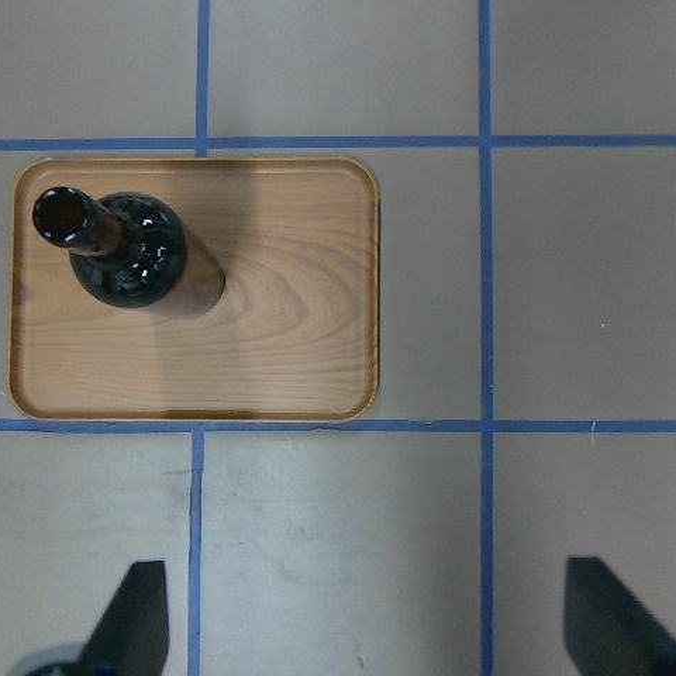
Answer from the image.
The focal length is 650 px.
What left-right shift would put the TCP in line with the tray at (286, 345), in cm?
Left 3.3 centimeters
Which vertical adjustment, up or down in the camera picture, aims the jaws straight at the tray?
Up
The tray: how far in front of the fingers, along the direction the hand points, in cm?
39.1 centimeters
